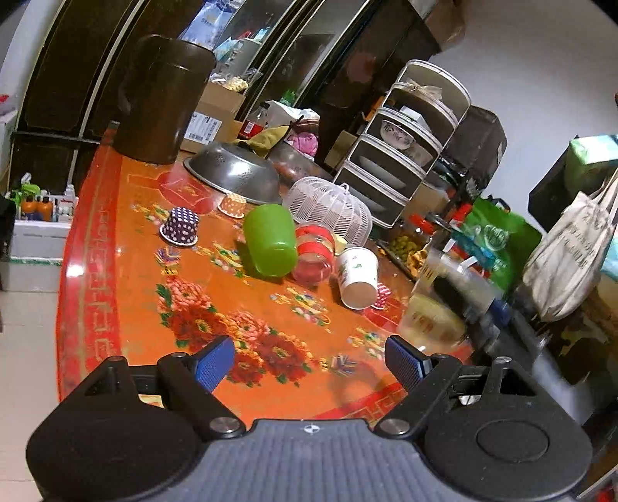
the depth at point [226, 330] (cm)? 25.7
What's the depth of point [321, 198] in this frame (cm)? 59.8
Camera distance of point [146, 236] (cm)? 30.1
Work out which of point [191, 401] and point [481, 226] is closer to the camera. point [191, 401]
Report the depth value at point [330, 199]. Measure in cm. 59.6
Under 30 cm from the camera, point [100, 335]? yes
